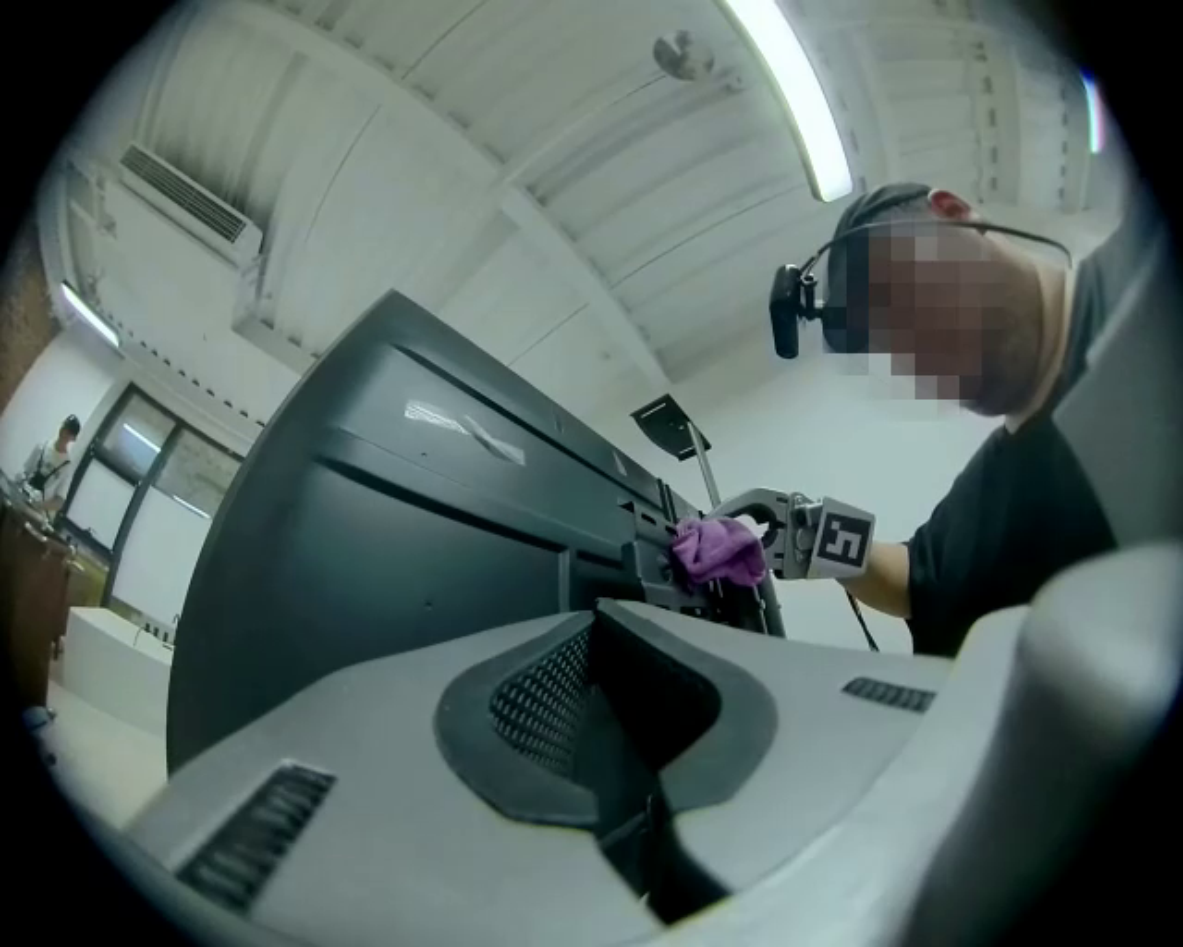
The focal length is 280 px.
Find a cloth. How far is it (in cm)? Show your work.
Position in the image: (714, 548)
Endpoints: (718, 518), (718, 578)
Span in pixels = 578 − 518 = 60 px
Real span ≈ 6.6 cm
Depth = focal length × real span ÷ span in pixels = 280 × 6.6 ÷ 60 = 30.8 cm
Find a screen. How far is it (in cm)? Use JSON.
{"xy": [368, 537], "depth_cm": 15.8}
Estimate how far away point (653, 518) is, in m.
0.30
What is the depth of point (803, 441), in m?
1.14
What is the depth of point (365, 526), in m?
0.16
